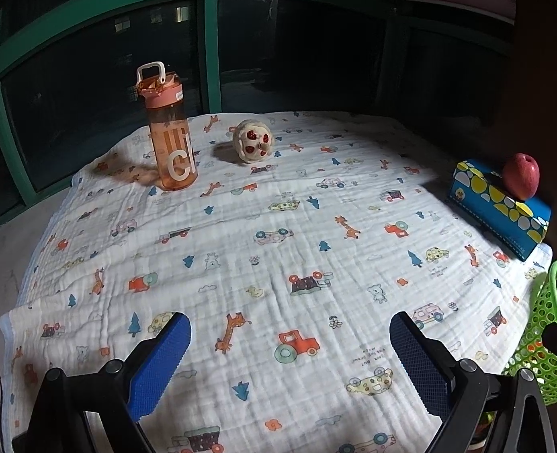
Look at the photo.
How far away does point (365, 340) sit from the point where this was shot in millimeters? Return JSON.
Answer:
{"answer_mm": 227}
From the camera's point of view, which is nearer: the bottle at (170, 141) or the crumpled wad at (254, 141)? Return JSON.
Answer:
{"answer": "bottle"}
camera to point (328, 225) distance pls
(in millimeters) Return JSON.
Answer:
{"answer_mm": 361}
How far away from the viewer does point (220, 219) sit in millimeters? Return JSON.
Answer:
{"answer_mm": 372}
